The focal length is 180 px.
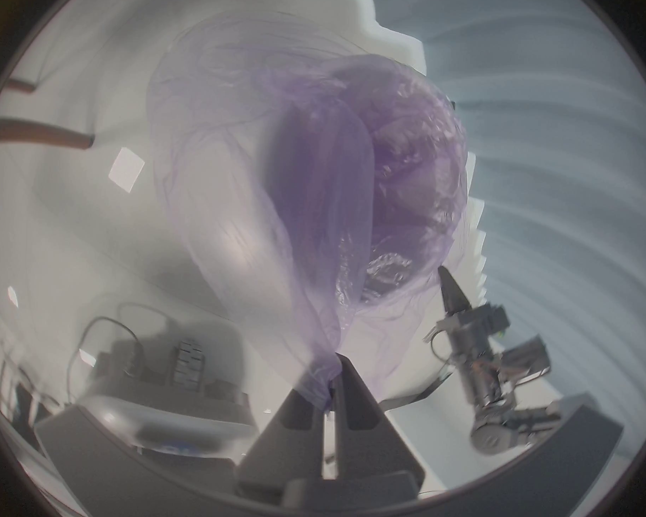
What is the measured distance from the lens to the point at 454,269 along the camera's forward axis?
68.1 cm

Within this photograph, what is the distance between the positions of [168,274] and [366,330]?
1.923ft

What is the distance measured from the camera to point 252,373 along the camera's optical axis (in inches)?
18.94

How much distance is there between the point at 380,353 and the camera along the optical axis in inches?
27.66

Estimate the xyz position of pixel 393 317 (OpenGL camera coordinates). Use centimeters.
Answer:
(26.1, -21.8, -63.1)

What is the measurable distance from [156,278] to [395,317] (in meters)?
0.719

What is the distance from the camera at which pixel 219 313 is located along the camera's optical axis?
14.55 inches

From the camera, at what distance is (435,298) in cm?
73.2

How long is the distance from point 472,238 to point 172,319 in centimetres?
105.5

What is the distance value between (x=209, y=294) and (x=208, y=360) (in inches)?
8.58

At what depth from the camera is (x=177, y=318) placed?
332 mm

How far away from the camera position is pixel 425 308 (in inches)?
28.44

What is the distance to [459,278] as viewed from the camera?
2.442 feet

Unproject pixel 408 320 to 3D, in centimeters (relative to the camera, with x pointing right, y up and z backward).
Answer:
(34.2, -24.9, -66.8)

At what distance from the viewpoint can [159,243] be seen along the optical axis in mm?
268

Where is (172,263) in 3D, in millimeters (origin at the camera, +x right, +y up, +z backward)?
(-288, -7, -291)

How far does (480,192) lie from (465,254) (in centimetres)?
32.5
